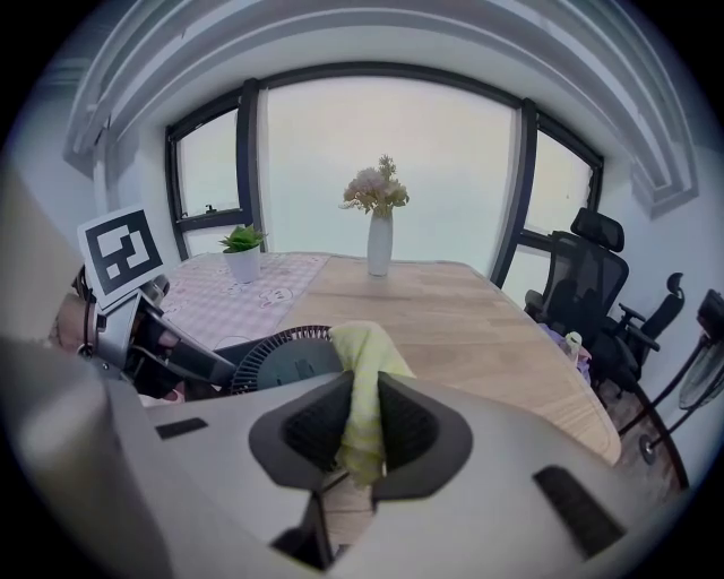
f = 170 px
Question: Estimate how far from the lens point 492,285 is. (Unit: m) Digits only.
Answer: 0.502

Question: What's the straight distance from point 387,415 over to point 345,198 in m? Digits only.
Answer: 0.481

Question: Check whether the camera can see a yellow cloth. Reply YES or NO.
Answer: YES

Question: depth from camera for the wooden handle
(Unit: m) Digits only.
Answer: wooden handle not found

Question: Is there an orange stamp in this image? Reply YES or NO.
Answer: NO

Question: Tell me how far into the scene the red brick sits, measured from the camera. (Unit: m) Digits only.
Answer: not in frame

